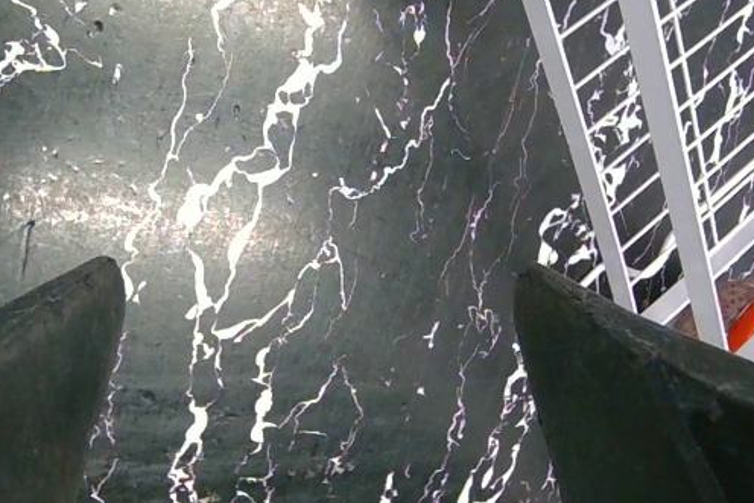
1. Where along the depth axis is the dish rack at column 716, row 122, counting from the camera?
431 mm.
2. how far left-right is the dish rack at column 716, row 122 relative to the hand
Right 260 mm.
